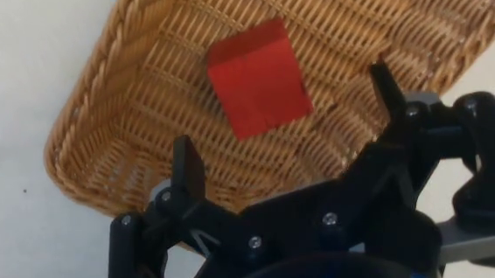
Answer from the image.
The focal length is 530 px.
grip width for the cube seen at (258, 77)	4.9 centimetres
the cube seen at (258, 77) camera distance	30.2 centimetres
